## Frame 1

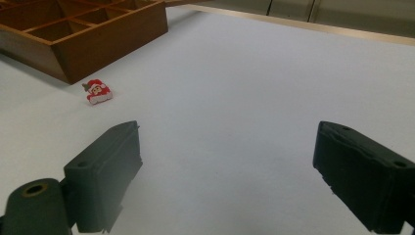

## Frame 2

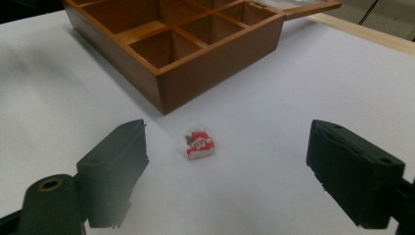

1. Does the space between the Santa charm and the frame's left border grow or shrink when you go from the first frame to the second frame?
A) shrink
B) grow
B) grow
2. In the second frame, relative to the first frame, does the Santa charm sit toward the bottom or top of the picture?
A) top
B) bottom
B) bottom
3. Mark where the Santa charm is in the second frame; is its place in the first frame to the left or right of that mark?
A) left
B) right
A) left
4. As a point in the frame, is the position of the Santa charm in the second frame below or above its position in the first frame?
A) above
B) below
B) below
